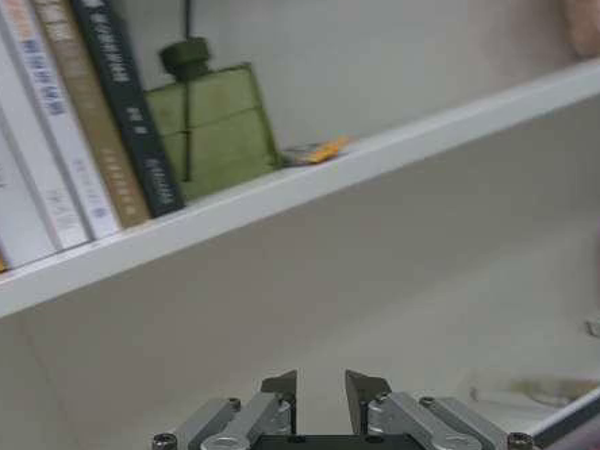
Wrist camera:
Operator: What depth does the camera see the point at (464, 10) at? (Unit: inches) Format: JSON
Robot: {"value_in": 23.1}
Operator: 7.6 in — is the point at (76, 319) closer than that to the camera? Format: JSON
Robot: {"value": false}
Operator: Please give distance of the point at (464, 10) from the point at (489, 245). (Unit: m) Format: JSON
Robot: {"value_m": 0.284}
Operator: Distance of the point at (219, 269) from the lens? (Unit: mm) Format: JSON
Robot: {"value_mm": 496}
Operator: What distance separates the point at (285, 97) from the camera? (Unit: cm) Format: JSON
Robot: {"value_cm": 51.2}
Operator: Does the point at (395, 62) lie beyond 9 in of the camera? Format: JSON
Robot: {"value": true}
